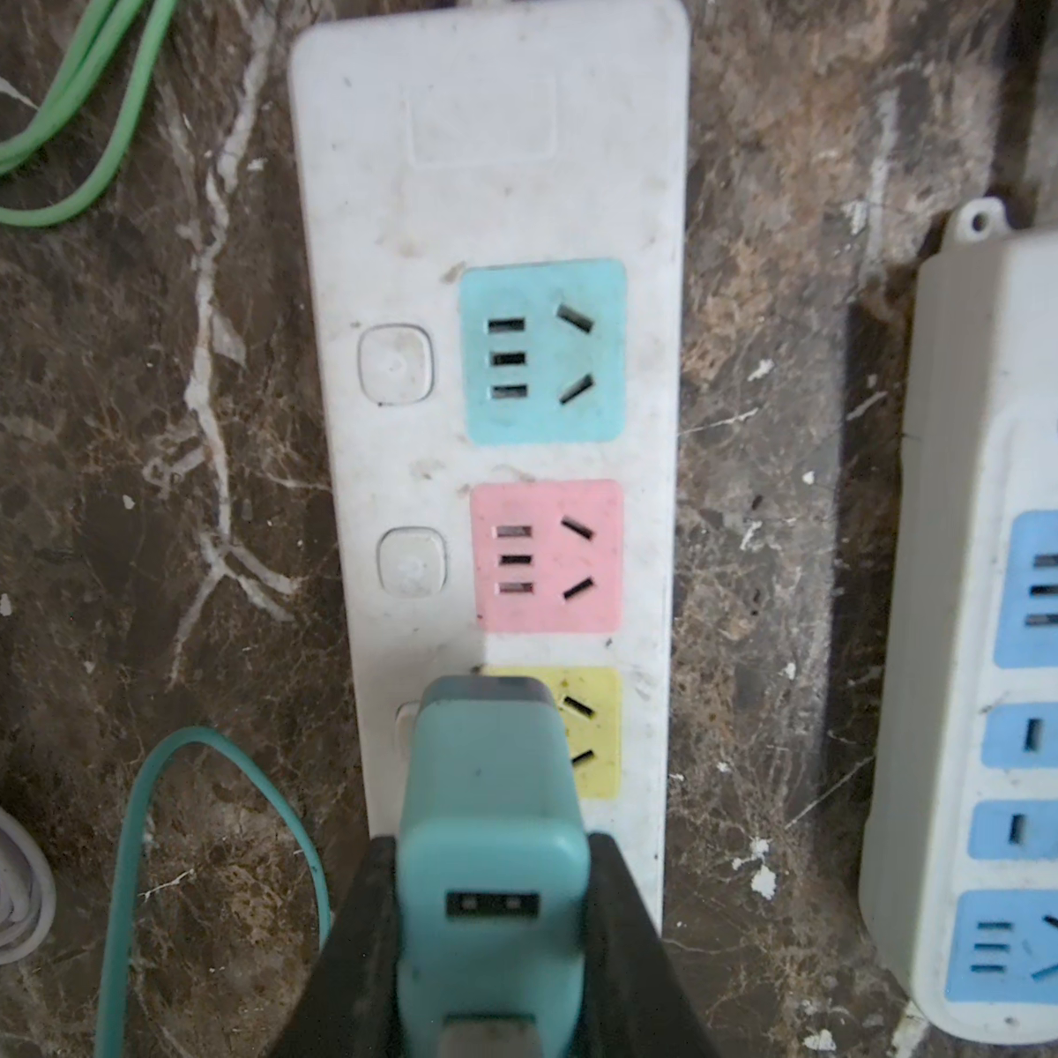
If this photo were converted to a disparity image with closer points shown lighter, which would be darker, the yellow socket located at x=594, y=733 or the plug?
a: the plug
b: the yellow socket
b

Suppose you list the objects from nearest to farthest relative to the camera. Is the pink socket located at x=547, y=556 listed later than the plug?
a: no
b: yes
b

